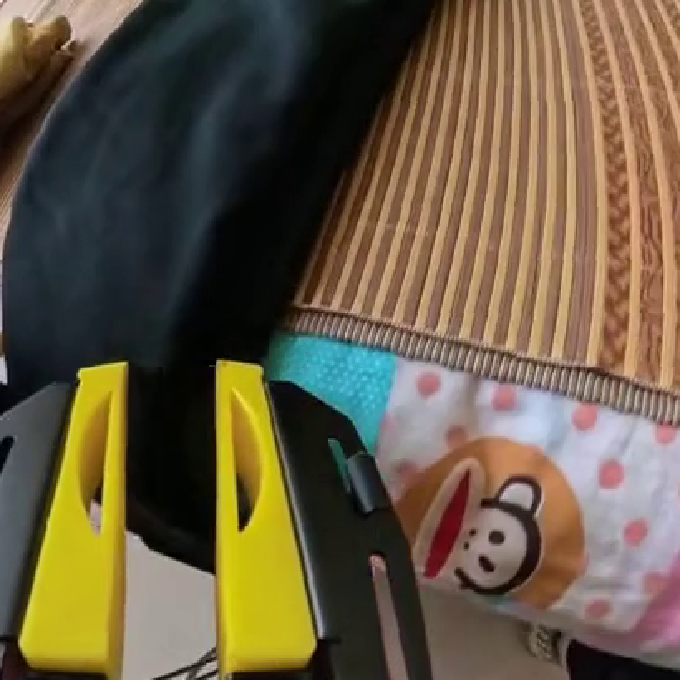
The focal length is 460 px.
Question: Now determine: the point at [422, 34] or the point at [299, 111], which is farther from the camera?
(A) the point at [299, 111]
(B) the point at [422, 34]
Answer: (B) the point at [422, 34]

Question: What's the distance to the point at [443, 189] from the camera position?
(A) 7.5 inches
(B) 4.7 inches
Answer: (A) 7.5 inches

Question: The point at [478, 315] is how far from the camera?
(A) 6.5 inches
(B) 12.7 inches
Answer: (A) 6.5 inches

Question: How far apart, point to point, are the point at [299, 111] and the point at [574, 417]?
(A) 12.3 inches
(B) 55.4 inches
(C) 26.1 inches
(D) 5.8 inches
Answer: (D) 5.8 inches

Question: What depth would a depth sensor at the camera report for the point at [440, 75]?
(A) 4.0 inches
(B) 12.2 inches
(C) 5.8 inches
(D) 8.4 inches
Answer: (D) 8.4 inches

Question: Which is closer to the camera if you compare the point at [574, 417] and the point at [495, 209]?
(A) the point at [574, 417]
(B) the point at [495, 209]
Answer: (A) the point at [574, 417]

Question: How much distance lies between the point at [422, 34] and the point at [440, 75], point to point?
(A) 1.0 inches
(B) 1.4 inches
Answer: (B) 1.4 inches

